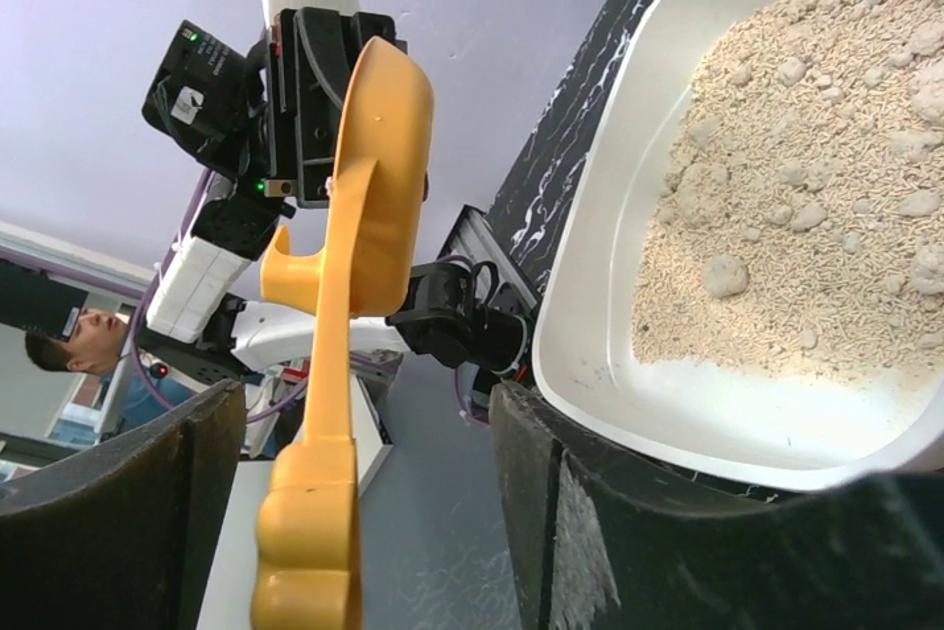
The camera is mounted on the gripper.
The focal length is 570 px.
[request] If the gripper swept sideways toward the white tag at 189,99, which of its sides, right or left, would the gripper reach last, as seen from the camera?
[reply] left
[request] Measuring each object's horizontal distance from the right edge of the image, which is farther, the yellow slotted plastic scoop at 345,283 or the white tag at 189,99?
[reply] the white tag
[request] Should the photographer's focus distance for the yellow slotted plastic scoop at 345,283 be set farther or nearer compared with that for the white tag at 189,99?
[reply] nearer
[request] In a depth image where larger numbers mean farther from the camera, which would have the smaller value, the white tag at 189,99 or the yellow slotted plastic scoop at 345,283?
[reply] the yellow slotted plastic scoop
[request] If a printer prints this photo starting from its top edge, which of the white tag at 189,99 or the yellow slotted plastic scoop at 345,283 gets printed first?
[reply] the white tag
